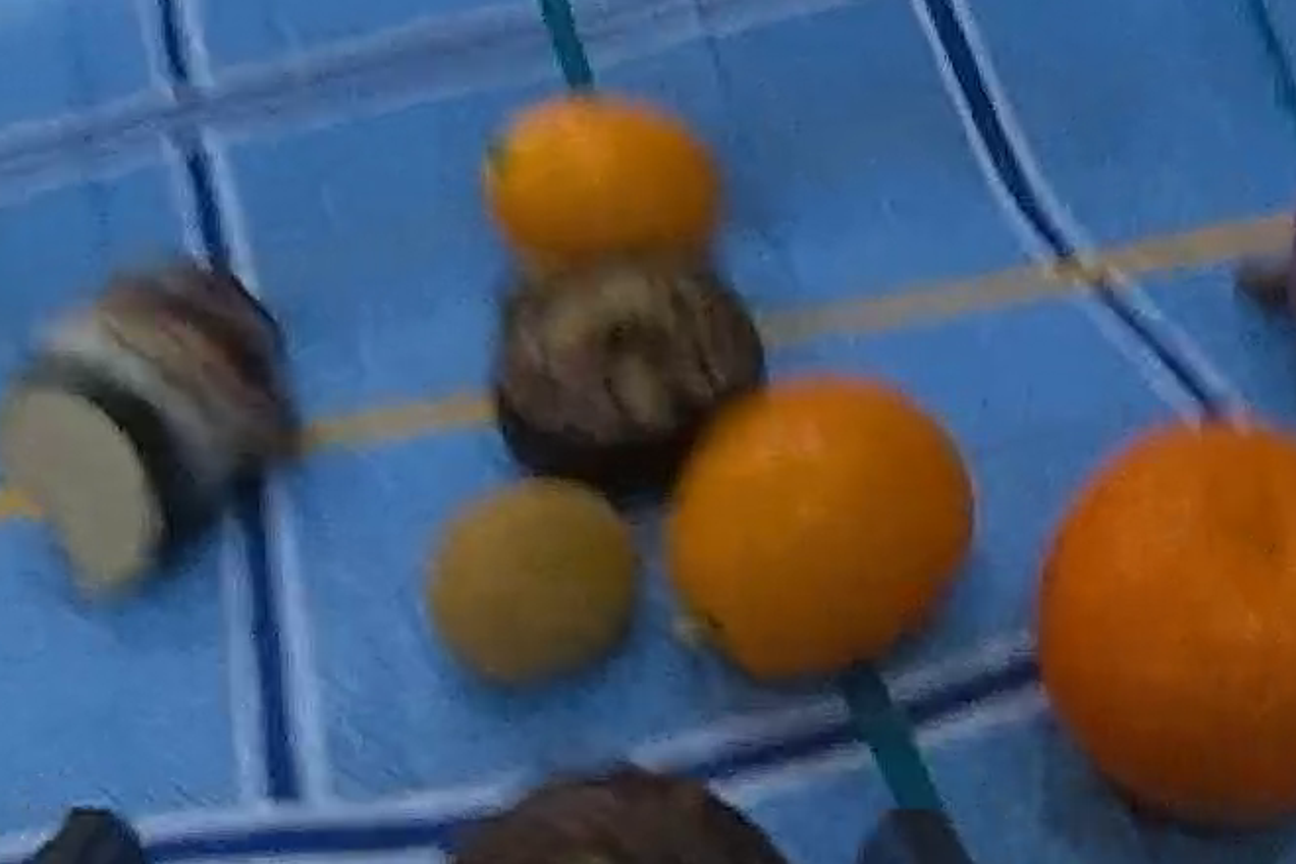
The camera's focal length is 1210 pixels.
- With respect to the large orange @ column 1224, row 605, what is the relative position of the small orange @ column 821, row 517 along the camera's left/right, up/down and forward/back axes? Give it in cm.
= 3.8 to the left, 0.9 up and 3.1 forward
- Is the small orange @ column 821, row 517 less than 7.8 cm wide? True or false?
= true
